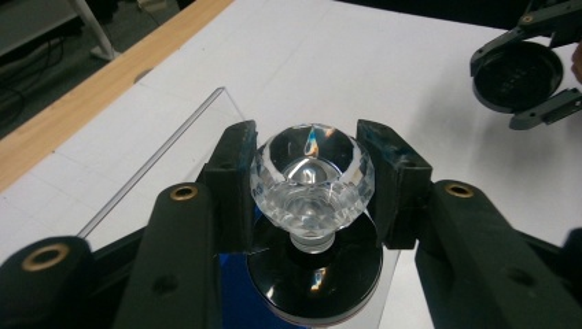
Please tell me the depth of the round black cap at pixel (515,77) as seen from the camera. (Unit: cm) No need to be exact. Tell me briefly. I'd estimate 22 cm.
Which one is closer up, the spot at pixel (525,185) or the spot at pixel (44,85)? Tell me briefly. That would be the spot at pixel (525,185).
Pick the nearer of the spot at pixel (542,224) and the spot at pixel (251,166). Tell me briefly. The spot at pixel (251,166) is closer to the camera.
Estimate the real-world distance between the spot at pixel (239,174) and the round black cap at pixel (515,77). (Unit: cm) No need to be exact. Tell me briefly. My estimate is 24 cm.
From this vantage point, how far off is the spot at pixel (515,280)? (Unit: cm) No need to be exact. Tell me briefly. It's 5 cm away.
